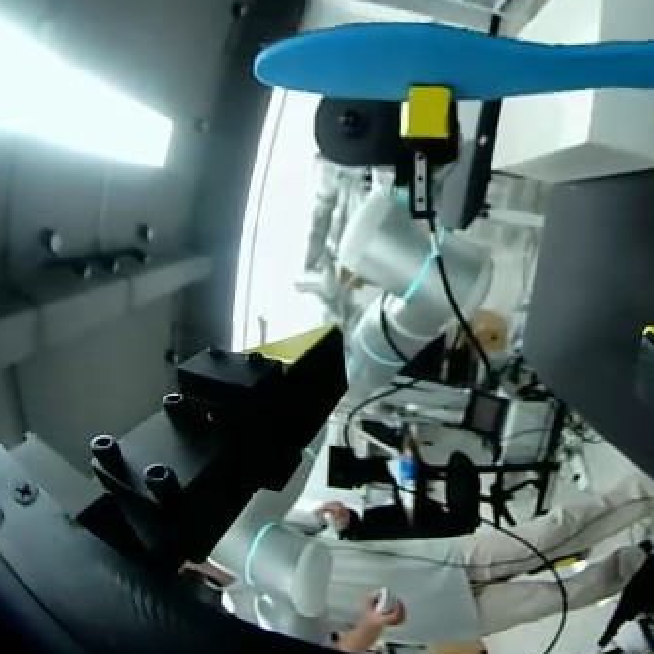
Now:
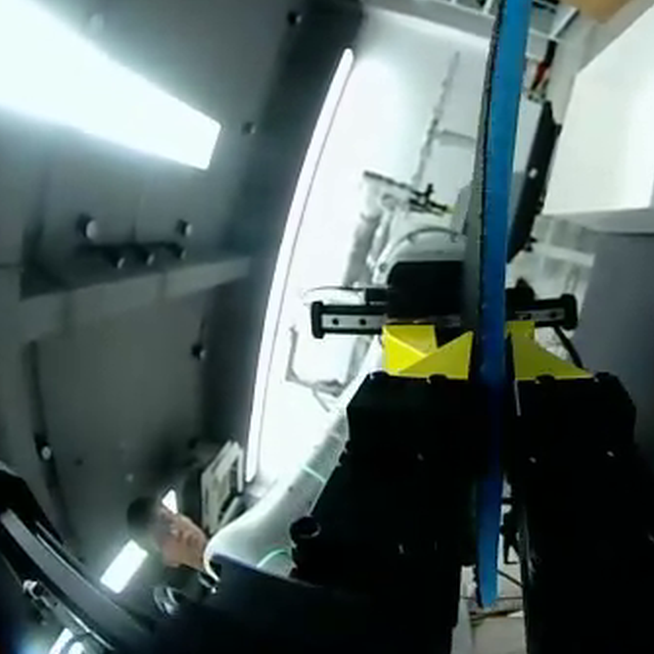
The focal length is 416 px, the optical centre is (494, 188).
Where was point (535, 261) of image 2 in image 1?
[493, 230]
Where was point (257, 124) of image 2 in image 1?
[208, 120]
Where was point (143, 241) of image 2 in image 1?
[107, 250]
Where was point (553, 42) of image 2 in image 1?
[496, 15]
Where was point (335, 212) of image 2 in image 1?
[291, 200]
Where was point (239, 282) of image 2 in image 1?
[204, 281]
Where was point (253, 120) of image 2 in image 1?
[204, 116]
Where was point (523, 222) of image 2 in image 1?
[476, 189]
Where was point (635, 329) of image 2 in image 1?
[590, 270]
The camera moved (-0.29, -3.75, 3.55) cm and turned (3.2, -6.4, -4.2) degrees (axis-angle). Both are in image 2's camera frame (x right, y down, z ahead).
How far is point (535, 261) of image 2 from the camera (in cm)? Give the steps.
Match in image 1: (493, 230)
Lens distortion: small
Without the rotation = (493, 230) rotated by (-3.2, 6.4, 4.2) degrees = (536, 255)
Parallax in y = 255 - 261 = -6 px, too small to triangulate
Depth ~ 366.3 cm
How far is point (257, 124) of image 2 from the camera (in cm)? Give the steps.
Match in image 1: (208, 120)
Lens distortion: too large to triangulate
Depth ~ 445.9 cm
